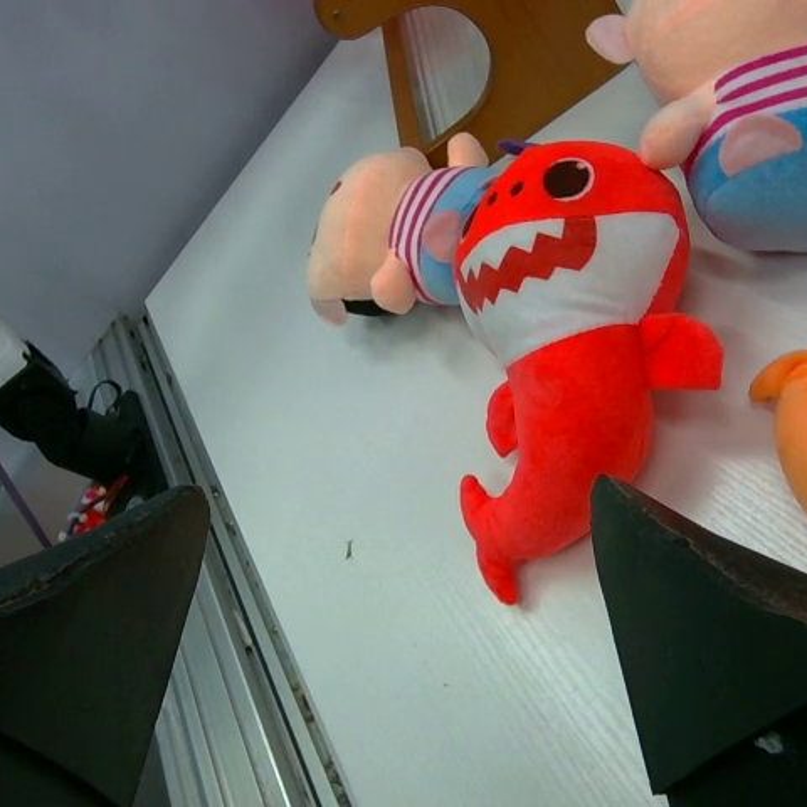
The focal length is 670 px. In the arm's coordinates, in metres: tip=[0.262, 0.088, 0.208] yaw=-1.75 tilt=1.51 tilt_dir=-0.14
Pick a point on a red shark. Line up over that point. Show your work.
Red shark: at (572, 259)
Spot straight below the gripper: (678, 668)
Gap right in the image ≈ 0.021 m (as if seen from straight overhead; perspective puts the point's pixel left of the landing spot)
Gap up in the image ≈ 0.146 m
Image right, in the arm's axes = (cos(yaw), sin(yaw)) = (cos(-1.75), sin(-1.75)) = (-0.178, -0.984)
Image up, in the arm's axes = (-sin(yaw), cos(yaw)) = (0.984, -0.178)
Move = gap right * image right + gap up * image up = 0.021 * (-0.178, -0.984) + 0.146 * (0.984, -0.178) = (0.140, -0.047) m
New position = tip + move = (0.262, 0.088) + (0.140, -0.047) = (0.402, 0.041) m
Length of the move = sqrt(0.140^2 + (-0.047)^2) = 0.148 m
Lined up already (within 0.02 m)? 0.148 >= 0.02, so no
